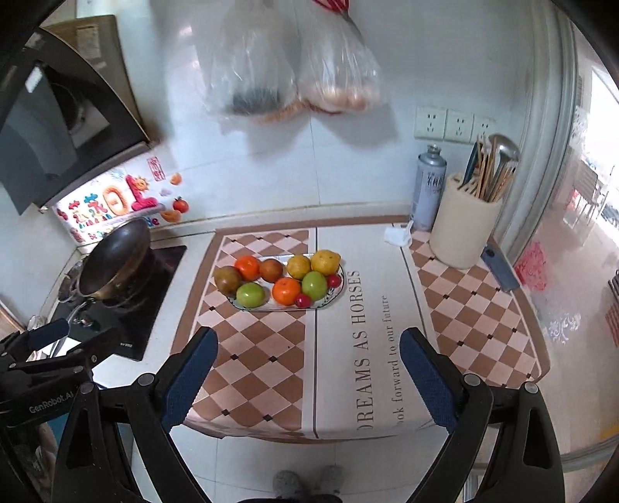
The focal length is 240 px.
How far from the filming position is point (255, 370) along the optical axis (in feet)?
1.402

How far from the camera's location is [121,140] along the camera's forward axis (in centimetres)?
40.9

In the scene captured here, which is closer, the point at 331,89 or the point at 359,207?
the point at 331,89

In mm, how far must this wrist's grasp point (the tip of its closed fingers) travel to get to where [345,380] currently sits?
328

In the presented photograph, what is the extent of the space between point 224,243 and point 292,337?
383 mm

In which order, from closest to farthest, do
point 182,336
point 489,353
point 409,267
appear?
point 489,353 → point 182,336 → point 409,267

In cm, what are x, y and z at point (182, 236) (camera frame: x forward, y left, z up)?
(76.0, 44.4, 9.3)

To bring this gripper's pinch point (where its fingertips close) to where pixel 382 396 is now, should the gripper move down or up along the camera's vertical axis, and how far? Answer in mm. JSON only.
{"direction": "down", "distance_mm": 202}

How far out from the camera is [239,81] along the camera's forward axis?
33.4 centimetres

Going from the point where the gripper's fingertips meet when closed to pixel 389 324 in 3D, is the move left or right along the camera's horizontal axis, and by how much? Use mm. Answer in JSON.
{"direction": "right", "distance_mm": 167}

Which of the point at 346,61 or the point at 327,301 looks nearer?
the point at 346,61

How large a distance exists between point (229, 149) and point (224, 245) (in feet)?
0.943

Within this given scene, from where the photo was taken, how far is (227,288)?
0.492 m

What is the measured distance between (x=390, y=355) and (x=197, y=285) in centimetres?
50.5

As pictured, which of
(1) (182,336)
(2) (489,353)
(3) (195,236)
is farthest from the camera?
(3) (195,236)

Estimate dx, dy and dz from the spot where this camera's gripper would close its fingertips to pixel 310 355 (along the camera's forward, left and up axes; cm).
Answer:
(30.9, -0.4, -14.3)

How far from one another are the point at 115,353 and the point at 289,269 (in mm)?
537

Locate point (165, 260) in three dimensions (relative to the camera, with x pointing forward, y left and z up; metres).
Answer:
(0.681, 0.463, 0.006)

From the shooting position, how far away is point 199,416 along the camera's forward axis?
0.362 m

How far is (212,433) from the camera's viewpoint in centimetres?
49.1

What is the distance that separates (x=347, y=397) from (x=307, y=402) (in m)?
0.072

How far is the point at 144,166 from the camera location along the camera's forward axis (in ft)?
1.853

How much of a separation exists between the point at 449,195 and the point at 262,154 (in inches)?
18.56

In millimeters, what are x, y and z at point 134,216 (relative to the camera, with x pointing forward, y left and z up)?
(705, 647, 173)

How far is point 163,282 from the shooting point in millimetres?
614

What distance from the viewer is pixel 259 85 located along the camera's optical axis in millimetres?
354

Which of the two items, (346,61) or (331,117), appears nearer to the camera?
(346,61)
